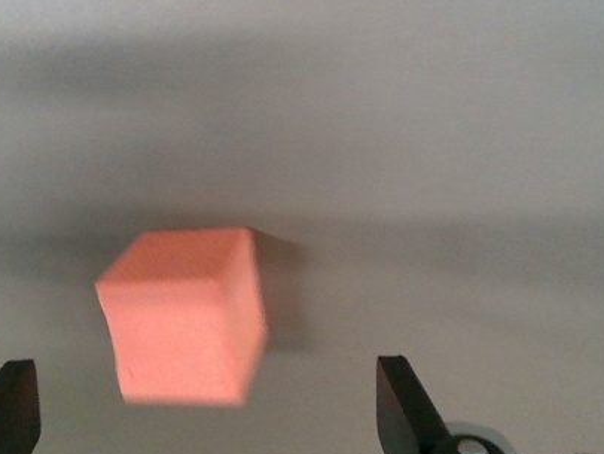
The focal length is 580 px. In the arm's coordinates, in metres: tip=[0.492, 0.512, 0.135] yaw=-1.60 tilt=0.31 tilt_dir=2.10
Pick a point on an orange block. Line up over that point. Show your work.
Orange block: at (180, 299)
Spot straight below the gripper: (292, 205)
Gap right in the picture: about -0.037 m
Gap up in the picture: about -0.024 m
Picture right, in the arm's axes = (cos(yaw), sin(yaw)) = (cos(-1.60), sin(-1.60)) = (-0.029, -1.000)
Picture up, in the arm's axes = (-sin(yaw), cos(yaw)) = (1.000, -0.029)
Move = gap right * picture right + gap up * picture up = -0.037 * (-0.029, -1.000) + (-0.024) * (1.000, -0.029) = (-0.023, 0.038) m
Goal = tip + move = (0.492, 0.512) + (-0.023, 0.038) = (0.469, 0.550) m
Length of the move = sqrt((-0.023)^2 + 0.038^2) = 0.044 m
Already lined up (within 0.02 m)? 0.044 >= 0.02, so no
